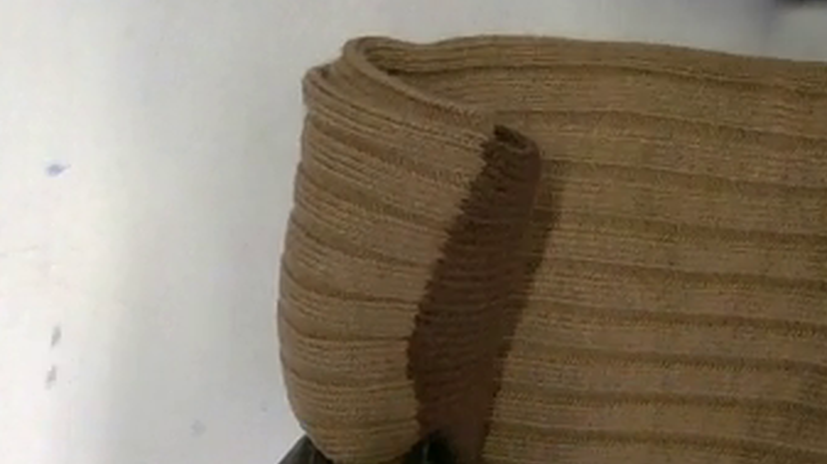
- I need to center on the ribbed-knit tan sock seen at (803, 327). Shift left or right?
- Right.
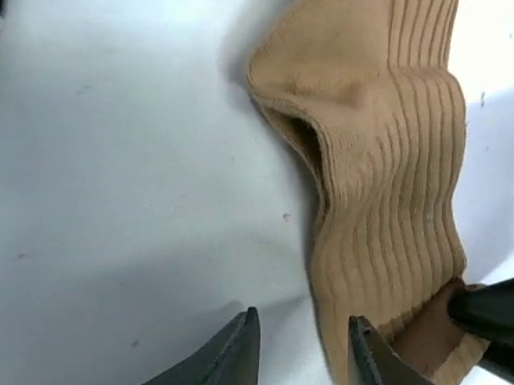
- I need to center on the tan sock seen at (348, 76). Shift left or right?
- Right.
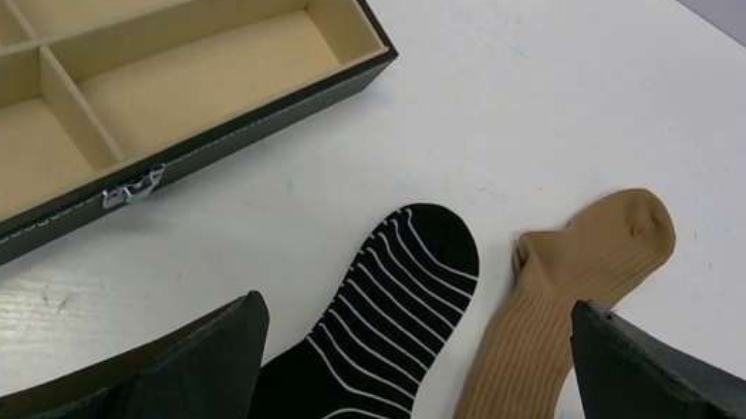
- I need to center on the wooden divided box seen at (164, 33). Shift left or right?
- Left.
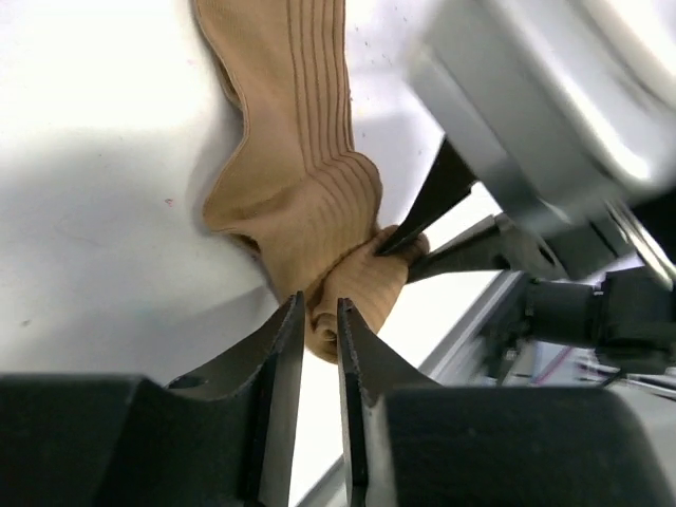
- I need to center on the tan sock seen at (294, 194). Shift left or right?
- Left.
